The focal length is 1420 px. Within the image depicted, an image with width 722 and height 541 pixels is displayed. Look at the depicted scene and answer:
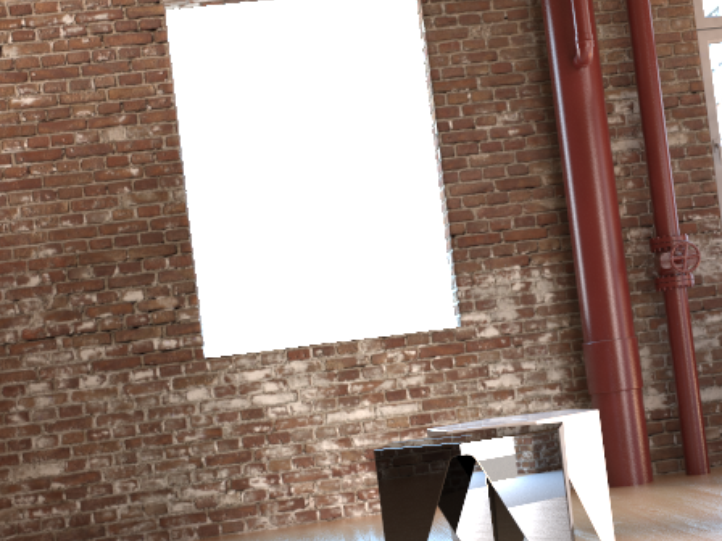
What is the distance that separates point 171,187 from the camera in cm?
714

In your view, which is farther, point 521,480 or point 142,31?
point 142,31

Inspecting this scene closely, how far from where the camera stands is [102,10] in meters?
7.19

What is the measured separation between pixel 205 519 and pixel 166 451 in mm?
384

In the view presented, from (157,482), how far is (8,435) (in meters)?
0.75

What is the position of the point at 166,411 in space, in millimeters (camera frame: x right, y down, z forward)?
(-947, 697, 7048)

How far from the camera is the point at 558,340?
283 inches

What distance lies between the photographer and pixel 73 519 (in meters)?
6.98

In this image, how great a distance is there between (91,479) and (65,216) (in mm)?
1294

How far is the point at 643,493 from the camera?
6.42 meters

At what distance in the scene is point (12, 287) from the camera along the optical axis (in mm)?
7056

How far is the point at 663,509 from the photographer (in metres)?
5.73

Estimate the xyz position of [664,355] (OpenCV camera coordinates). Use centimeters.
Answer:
(156, 44, 721)

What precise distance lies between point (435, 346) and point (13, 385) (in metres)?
2.08

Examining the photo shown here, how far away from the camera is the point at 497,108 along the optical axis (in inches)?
286

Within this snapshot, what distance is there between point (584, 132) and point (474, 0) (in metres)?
0.94

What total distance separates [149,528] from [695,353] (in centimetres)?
283

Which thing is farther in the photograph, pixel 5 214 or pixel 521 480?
pixel 5 214

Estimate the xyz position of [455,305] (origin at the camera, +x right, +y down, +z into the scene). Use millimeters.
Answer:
(489, 180, 7290)

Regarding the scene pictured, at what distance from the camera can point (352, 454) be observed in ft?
23.2
